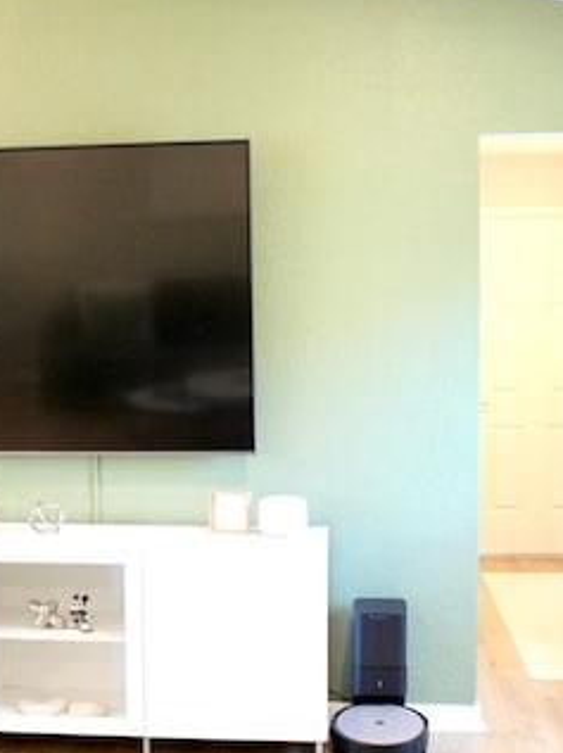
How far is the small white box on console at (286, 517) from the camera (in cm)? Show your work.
Opposite edges: (256, 515), (309, 515)
True span ≈ 16.6 cm
Span in the image = 309 − 256 = 53 px
Focal length ≈ 1070 px
Depth = focal length × true span ÷ span in the image = 1070 × 16.6 ÷ 53 = 335.1 cm
